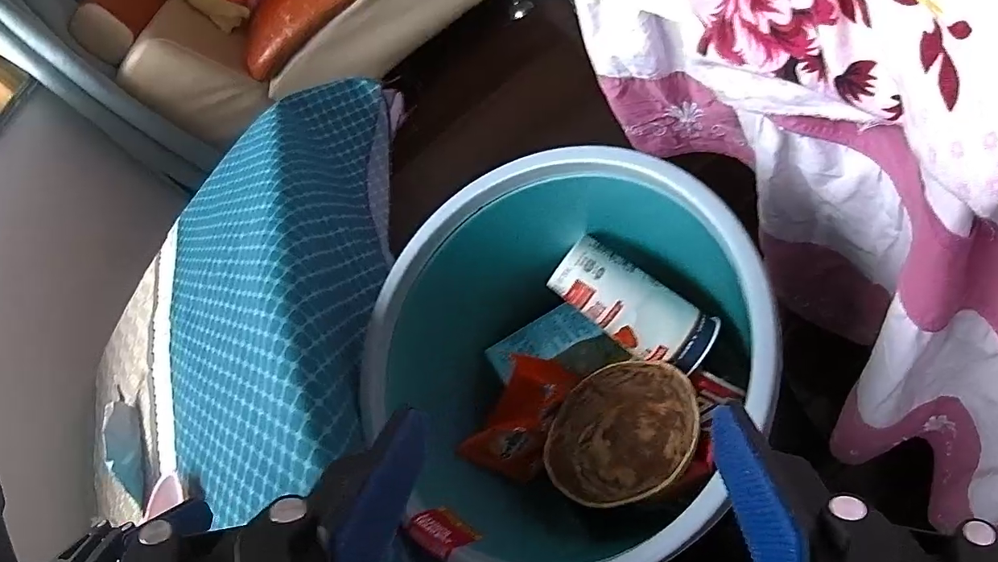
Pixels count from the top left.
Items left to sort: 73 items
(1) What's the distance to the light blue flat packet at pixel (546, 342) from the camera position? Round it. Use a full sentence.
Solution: The light blue flat packet at pixel (546, 342) sits 14 inches from the camera.
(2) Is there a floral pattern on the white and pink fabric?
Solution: Yes, the white and pink fabric has a floral pattern.
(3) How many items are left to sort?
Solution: There are 73 items left to sort.
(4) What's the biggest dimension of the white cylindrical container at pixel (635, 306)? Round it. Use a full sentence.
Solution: The longest visible dimension of the white cylindrical container at pixel (635, 306) is 4 inches.
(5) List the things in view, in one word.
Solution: Bucket, packets, container, fabric, cushions, gripper
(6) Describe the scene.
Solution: A teal tub with a pale rim holds a white cylindrical container, some colourful packets and a round brown object. Blue checked fabric is on the left, and white and pink floral fabric hangs on the right. Light-coloured seating with orange cushions is in the background.
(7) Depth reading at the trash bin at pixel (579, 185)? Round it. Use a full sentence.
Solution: The estimated depth of the trash bin at pixel (579, 185) from the camera is 11 inches.
